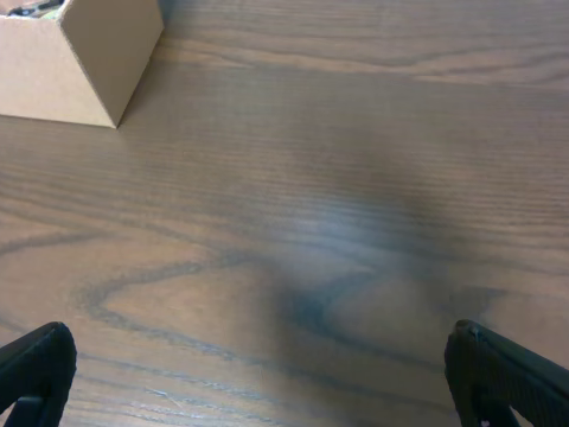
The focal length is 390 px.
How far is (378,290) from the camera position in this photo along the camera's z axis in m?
0.249

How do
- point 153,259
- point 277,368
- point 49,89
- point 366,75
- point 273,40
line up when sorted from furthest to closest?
point 273,40 → point 366,75 → point 49,89 → point 153,259 → point 277,368

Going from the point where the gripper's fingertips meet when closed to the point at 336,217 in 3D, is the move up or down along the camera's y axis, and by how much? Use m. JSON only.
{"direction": "up", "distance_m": 0.032}

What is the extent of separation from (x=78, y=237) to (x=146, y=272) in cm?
5.9

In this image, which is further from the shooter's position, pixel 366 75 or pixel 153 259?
pixel 366 75

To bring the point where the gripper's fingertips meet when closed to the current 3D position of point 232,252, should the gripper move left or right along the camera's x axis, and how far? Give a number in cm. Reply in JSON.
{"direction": "left", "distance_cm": 2.8}

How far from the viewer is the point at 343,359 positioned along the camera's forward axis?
8.99 inches

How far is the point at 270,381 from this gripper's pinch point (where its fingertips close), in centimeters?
14.1

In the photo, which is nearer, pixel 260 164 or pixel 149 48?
pixel 260 164

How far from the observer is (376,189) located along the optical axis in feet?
0.933

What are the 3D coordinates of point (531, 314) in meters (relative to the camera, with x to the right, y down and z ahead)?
(0.149, 0.061, 0.243)

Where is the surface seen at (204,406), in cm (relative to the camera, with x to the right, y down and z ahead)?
(-4.6, 10.9, 21.4)

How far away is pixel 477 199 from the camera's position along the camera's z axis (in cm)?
28.1

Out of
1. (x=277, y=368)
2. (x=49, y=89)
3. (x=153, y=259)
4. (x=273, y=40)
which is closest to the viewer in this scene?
(x=277, y=368)

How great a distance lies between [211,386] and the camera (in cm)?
21.9

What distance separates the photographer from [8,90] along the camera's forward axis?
286 millimetres

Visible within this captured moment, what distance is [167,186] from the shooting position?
28.4 centimetres

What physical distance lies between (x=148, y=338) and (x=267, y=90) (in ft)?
0.719

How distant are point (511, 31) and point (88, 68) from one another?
1.212 ft

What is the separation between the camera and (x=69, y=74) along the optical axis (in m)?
0.260

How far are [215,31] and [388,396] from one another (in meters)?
0.342

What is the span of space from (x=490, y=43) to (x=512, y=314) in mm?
250

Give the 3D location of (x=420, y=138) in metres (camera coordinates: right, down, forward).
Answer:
(0.105, -0.059, 0.307)

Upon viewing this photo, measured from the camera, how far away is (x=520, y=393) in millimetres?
72

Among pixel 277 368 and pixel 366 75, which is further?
pixel 366 75

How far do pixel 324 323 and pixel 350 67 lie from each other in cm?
22.7

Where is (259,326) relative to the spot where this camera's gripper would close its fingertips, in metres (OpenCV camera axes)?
(-0.009, 0.035, 0.141)
